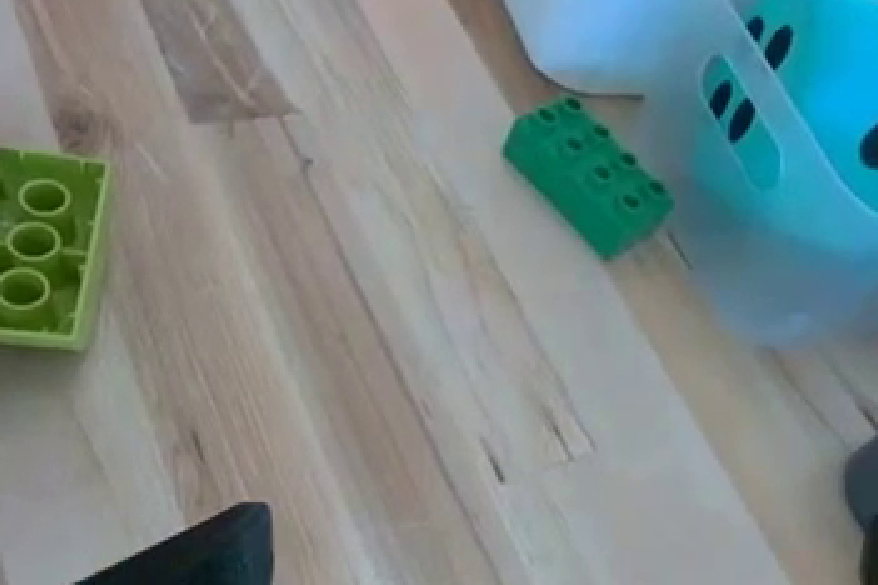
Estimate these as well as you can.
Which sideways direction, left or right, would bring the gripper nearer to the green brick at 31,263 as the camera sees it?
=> left
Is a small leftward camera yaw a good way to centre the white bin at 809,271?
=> no
